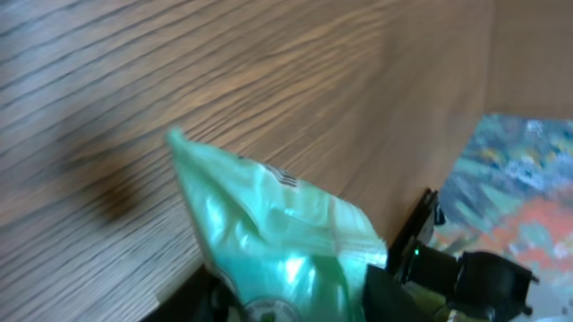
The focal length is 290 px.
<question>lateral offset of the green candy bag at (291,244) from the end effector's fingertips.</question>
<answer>right by 0.002 m</answer>
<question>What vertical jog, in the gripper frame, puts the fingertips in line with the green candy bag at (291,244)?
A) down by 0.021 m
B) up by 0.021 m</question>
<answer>B) up by 0.021 m</answer>
